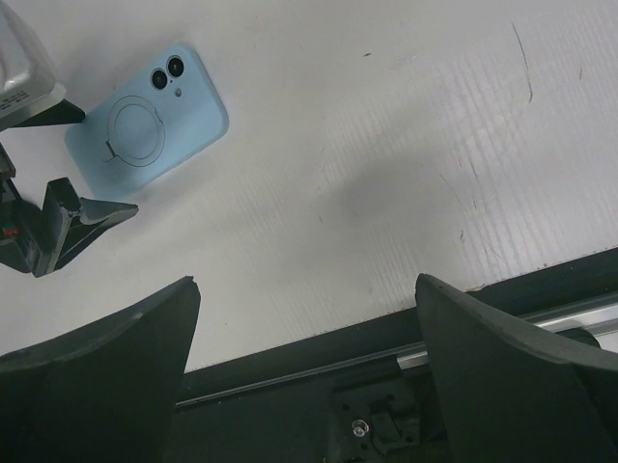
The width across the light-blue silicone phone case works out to seventy-eight millimetres.
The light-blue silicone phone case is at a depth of three hundred six millimetres.
